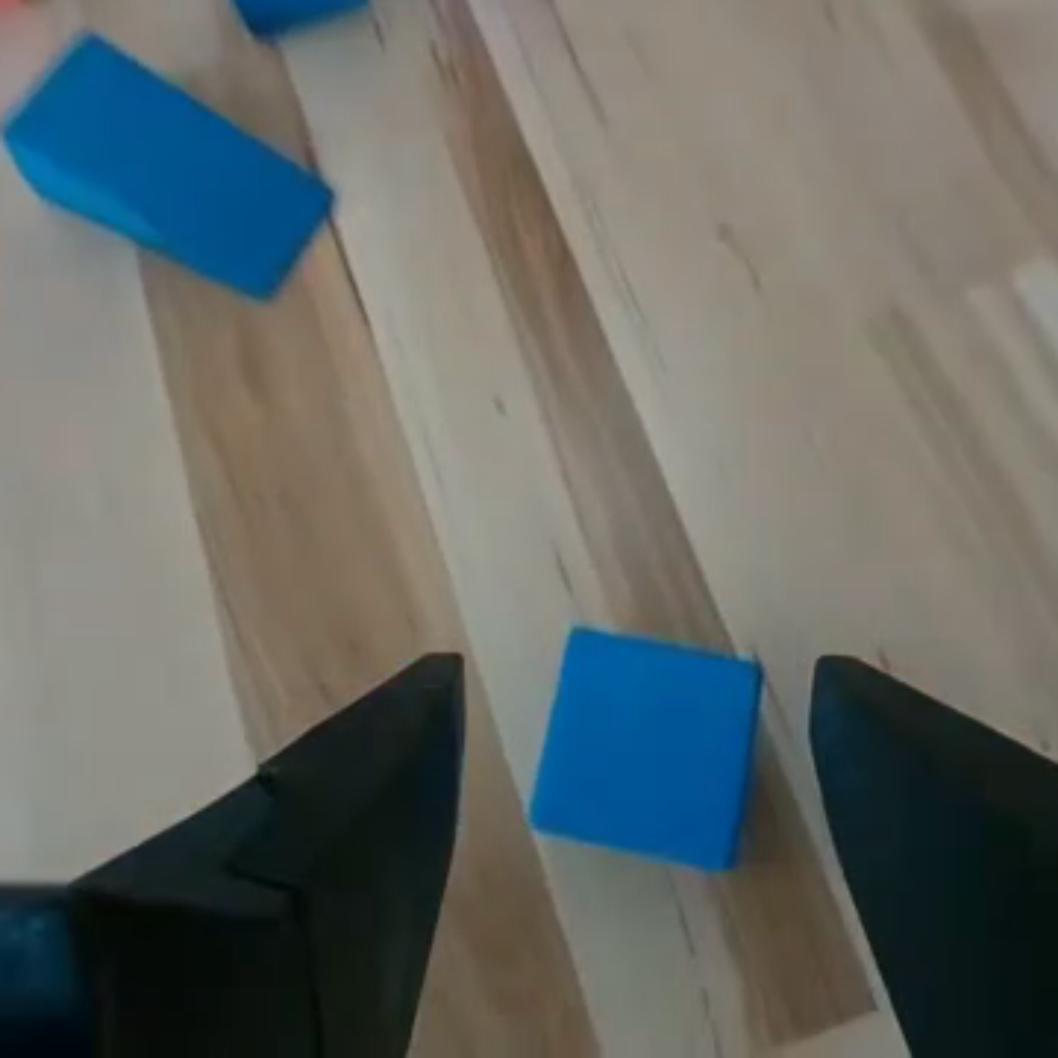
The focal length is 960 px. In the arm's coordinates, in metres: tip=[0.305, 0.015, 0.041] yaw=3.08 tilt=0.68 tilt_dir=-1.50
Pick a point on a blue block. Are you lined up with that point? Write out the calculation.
Blue block: at (642, 780)
Where the gripper would land, going straight down: (663, 746)
Offset right in the picture ≈ -0.004 m
Offset up in the picture ≈ -0.005 m
Picture right, in the arm's axes = (cos(yaw), sin(yaw)) = (cos(3.08), sin(3.08)) = (-0.998, 0.062)
Picture up, in the arm's axes = (-sin(yaw), cos(yaw)) = (-0.062, -0.998)
Move = offset right · picture right + offset up · picture up = -0.004 · (-0.998, 0.062) + (-0.005) · (-0.062, -0.998) = (0.004, 0.005) m
Goal = tip + move = (0.305, 0.015) + (0.004, 0.005) = (0.309, 0.020) m
Distance to move = √(0.004² + 0.005²) = 0.006 m
Lined up (within 0.02 m)? 0.006 < 0.02, so yes
